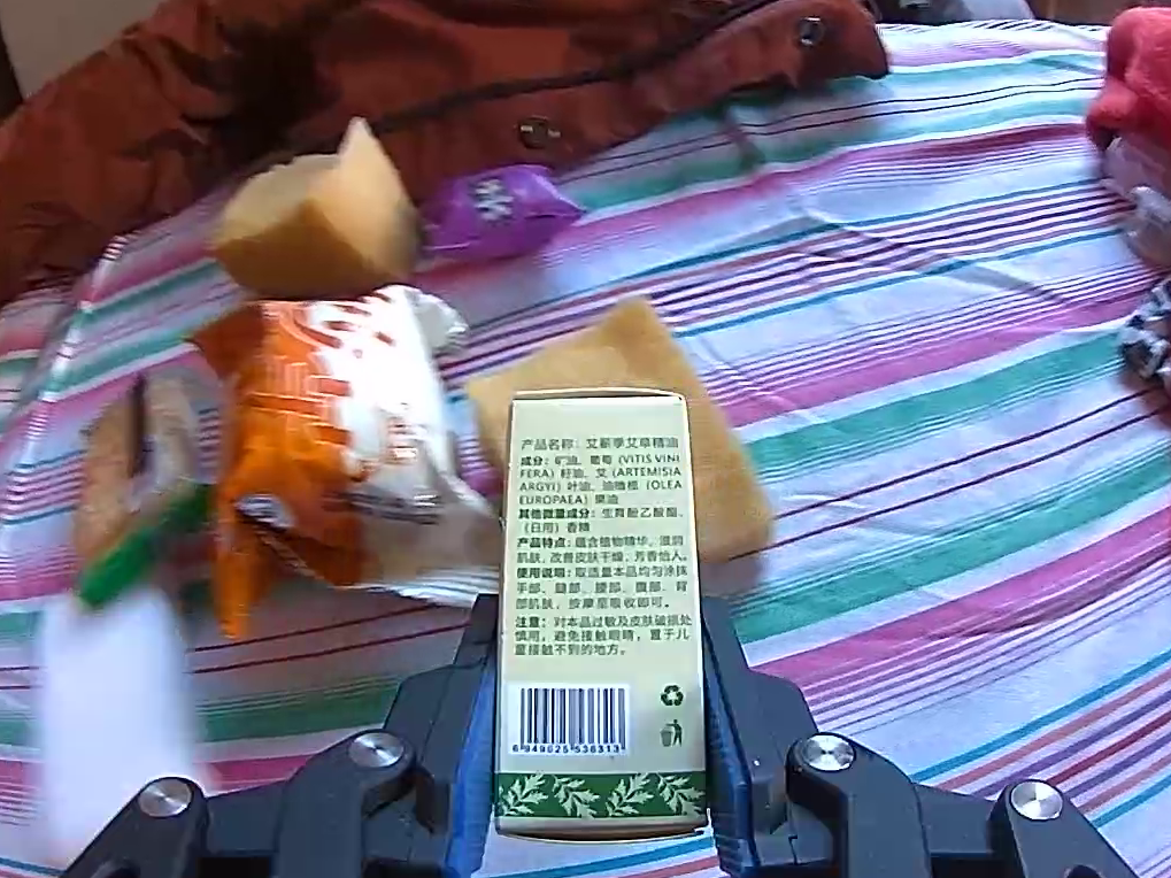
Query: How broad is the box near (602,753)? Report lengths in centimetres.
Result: Around 2.9 centimetres.
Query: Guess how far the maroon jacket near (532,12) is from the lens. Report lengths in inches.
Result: Around 10.9 inches.
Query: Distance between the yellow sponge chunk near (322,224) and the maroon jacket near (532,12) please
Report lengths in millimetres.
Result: Around 141 millimetres.
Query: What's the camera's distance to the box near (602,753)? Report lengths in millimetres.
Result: Around 89 millimetres.
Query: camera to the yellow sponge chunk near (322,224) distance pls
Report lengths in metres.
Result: Around 0.234 metres.
